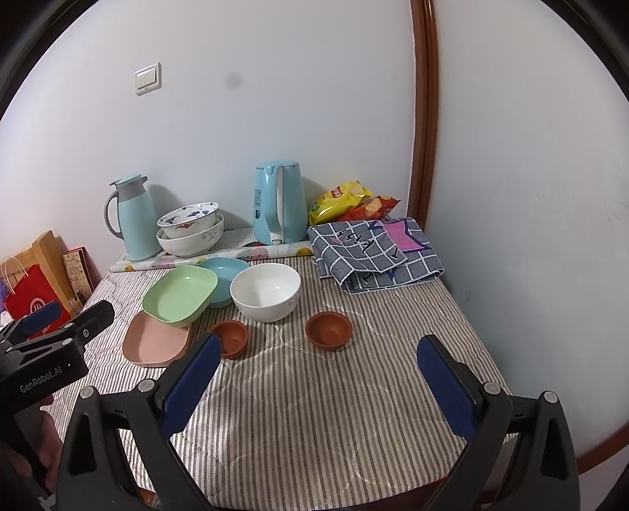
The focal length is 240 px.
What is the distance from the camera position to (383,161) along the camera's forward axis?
67.4cm

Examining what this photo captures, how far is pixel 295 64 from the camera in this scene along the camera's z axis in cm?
48.2

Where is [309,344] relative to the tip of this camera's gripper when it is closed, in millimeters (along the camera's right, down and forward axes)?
(-16, 87, 243)

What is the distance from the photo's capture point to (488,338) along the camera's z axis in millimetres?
457

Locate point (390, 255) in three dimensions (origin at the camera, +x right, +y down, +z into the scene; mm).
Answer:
(155, -26, 512)

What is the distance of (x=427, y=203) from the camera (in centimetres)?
70.9

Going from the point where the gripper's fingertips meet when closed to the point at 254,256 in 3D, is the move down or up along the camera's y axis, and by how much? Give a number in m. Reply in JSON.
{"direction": "up", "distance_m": 0.063}

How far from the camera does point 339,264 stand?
454 millimetres

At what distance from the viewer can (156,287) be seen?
0.399 m

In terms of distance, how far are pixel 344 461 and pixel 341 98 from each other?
2.562 feet

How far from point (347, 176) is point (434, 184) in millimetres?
271

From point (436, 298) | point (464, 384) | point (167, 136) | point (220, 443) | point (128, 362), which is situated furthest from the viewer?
point (167, 136)

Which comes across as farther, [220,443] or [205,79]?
[205,79]

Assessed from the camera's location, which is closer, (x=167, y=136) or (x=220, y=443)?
(x=220, y=443)

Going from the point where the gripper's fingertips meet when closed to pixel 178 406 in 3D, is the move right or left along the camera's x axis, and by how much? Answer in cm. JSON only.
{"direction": "left", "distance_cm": 5.0}

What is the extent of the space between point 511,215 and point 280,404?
53.0 cm

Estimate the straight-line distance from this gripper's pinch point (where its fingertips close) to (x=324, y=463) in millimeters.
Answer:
217

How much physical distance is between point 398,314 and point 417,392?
0.158 meters

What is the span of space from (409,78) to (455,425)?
31.80 inches

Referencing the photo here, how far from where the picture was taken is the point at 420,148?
0.624 meters

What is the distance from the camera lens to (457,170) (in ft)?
1.719

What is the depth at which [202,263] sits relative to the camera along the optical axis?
511 mm

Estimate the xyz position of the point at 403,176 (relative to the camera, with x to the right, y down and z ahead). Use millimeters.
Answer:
(270, -294, 708)

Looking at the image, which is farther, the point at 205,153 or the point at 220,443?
the point at 205,153

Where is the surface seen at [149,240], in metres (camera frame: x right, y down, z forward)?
(-0.487, -0.078, 0.564)

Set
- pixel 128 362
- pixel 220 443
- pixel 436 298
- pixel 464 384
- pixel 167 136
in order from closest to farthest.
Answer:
pixel 464 384
pixel 220 443
pixel 128 362
pixel 436 298
pixel 167 136

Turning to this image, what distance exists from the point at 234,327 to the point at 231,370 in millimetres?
72
